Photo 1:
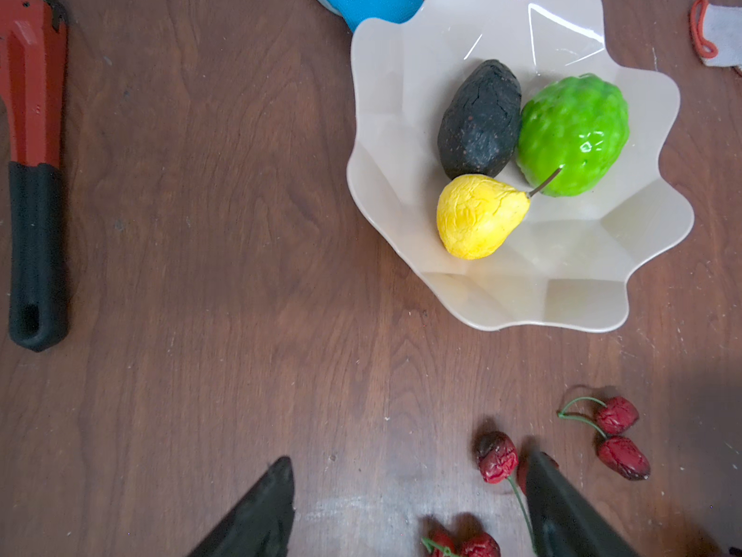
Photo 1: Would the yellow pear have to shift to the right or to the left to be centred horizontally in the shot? Left.
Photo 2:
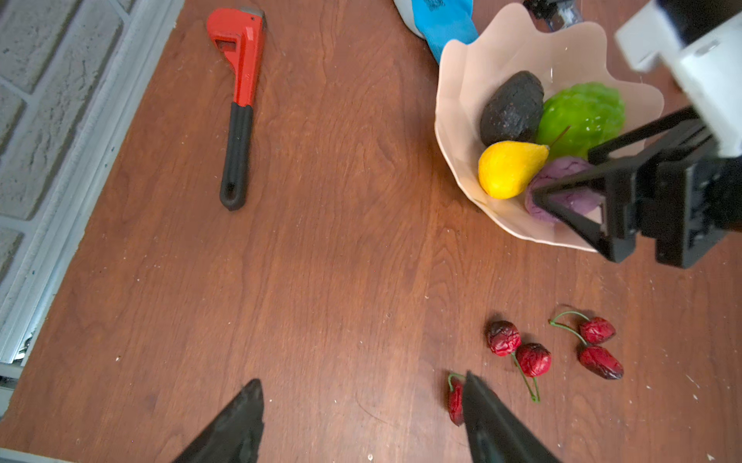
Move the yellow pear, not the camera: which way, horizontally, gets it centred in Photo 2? Left.
